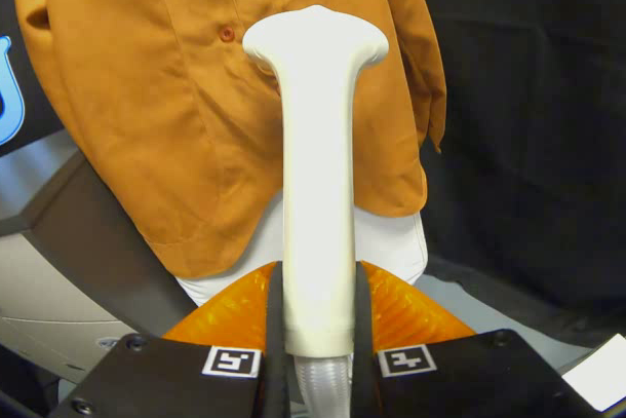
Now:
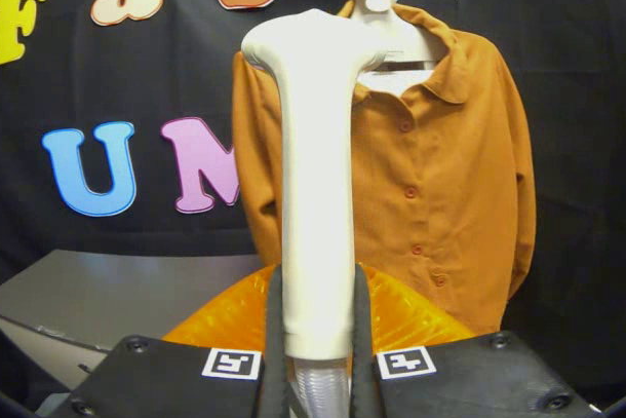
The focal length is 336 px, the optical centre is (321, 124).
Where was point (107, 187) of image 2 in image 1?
out of view
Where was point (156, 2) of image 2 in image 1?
out of view
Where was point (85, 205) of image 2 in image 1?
out of view
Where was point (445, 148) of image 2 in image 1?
out of view
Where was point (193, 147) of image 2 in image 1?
hidden
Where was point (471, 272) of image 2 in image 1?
hidden
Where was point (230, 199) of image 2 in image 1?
hidden
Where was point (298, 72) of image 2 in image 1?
moved
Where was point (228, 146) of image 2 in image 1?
hidden
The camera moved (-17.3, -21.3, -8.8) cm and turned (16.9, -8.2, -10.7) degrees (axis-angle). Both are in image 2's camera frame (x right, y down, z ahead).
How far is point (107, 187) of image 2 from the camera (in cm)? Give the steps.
Match in image 1: out of view, so can't triangulate
Estimated depth ~ 81.8 cm
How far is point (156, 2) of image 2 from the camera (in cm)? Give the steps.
Match in image 1: out of view, so can't triangulate
Estimated depth ~ 85.4 cm
